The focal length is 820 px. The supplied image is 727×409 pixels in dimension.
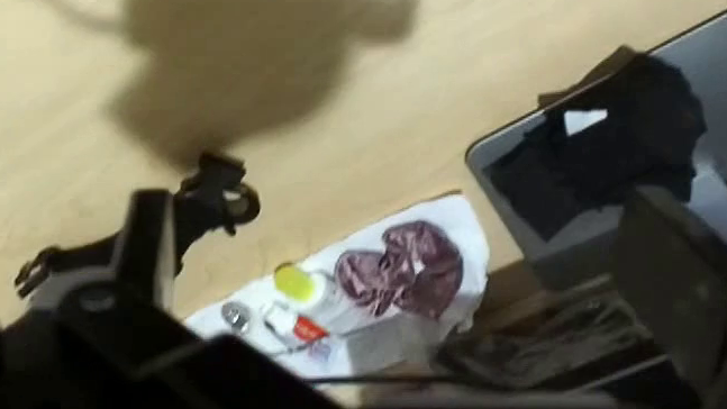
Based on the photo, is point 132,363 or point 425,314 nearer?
point 132,363

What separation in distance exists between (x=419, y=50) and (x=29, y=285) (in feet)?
1.10

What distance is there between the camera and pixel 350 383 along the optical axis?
2.374ft

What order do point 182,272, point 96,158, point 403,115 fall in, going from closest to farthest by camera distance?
1. point 96,158
2. point 403,115
3. point 182,272

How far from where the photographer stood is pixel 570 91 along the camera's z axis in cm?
60.6

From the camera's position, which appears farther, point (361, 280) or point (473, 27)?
point (361, 280)

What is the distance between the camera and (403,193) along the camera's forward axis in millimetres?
641

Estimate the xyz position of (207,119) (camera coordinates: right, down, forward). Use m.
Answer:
(-0.106, -0.057, 0.549)

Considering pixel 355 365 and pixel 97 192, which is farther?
pixel 355 365

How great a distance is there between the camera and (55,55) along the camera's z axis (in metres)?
0.48

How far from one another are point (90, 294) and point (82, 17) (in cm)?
40.3

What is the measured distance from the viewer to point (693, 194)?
2.189 ft

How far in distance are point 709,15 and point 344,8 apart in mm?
253

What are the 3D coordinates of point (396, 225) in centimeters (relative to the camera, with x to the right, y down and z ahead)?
(2.4, 1.6, 65.7)

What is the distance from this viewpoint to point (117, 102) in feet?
1.71

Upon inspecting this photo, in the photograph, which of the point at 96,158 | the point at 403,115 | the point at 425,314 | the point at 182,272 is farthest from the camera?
the point at 425,314

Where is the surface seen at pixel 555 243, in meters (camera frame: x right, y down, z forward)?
(0.152, 0.030, 0.701)

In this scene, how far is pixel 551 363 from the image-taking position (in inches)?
29.15

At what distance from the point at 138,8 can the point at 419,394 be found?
420 millimetres

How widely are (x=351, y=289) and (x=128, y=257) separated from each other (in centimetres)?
56.0

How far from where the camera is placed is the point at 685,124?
62.9 cm

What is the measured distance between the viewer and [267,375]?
93 millimetres

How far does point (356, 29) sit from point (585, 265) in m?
0.31
